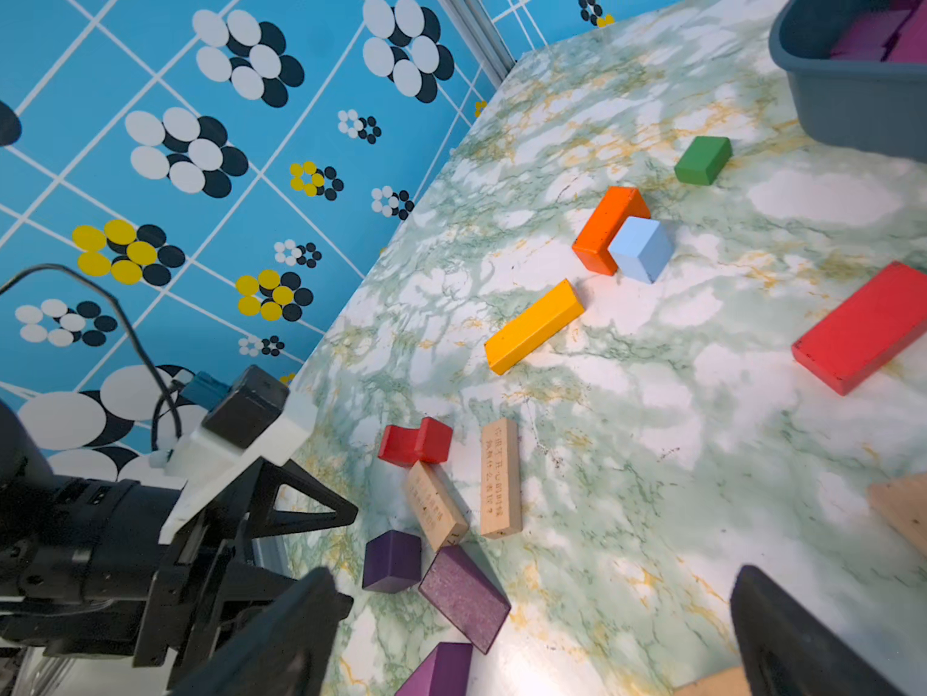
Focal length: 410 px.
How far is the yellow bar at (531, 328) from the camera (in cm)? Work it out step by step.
Actual span ~ 8.6 cm
Edge pixels: (489, 362), (575, 295)
Span in the image = sqrt((575 - 489)**2 + (362 - 295)**2) = 109 px
Depth = focal length * actual span / span in the image = 410 * 8.6 / 109 = 32.3 cm
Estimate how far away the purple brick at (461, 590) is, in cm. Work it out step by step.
Actual span ~ 5.6 cm
Edge pixels: (433, 563), (500, 628)
Span in the image = sqrt((500 - 433)**2 + (628 - 563)**2) = 93 px
Depth = focal length * actual span / span in the image = 410 * 5.6 / 93 = 24.7 cm
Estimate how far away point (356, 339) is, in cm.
54.5
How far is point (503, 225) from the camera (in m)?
0.449
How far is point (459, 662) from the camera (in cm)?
23.7
